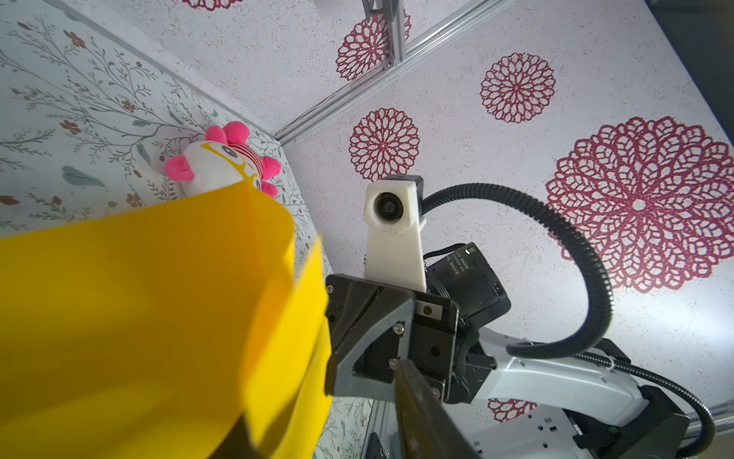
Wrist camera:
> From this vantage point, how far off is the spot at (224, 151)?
339 mm
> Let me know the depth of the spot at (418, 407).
69 mm
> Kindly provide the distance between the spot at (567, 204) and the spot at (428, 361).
676 mm
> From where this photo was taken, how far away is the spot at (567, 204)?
627 mm
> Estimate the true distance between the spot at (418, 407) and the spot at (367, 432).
595 mm
